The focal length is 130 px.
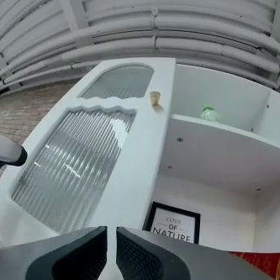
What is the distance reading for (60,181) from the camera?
0.169 meters

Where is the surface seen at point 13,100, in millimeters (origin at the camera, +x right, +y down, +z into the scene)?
(-1724, -665, 1270)

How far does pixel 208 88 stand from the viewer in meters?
0.476

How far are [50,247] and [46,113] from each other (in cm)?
111.5

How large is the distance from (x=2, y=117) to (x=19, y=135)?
0.790 m

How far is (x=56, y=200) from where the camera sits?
0.485 feet

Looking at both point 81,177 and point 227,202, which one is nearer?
point 81,177

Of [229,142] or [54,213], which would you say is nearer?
[54,213]

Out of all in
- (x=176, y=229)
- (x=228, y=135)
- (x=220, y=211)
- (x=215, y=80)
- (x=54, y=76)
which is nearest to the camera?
(x=228, y=135)

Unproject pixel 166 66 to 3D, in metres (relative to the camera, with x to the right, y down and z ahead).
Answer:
(0.092, -0.239, 0.402)

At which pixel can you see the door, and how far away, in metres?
(73, 163), 0.191 metres

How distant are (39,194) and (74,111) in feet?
0.673

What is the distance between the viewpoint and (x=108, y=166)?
7.16 inches

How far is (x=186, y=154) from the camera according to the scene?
0.321m

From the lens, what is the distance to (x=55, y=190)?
0.521 ft

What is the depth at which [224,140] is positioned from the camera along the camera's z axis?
25.6cm

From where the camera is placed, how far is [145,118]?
233mm

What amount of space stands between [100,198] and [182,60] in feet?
3.756
